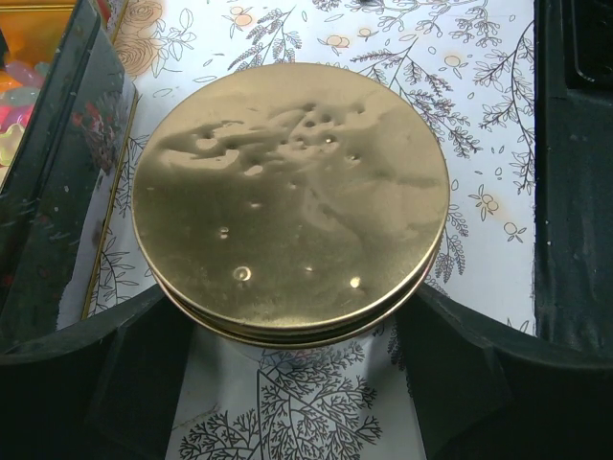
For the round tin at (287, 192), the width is 8 cm.
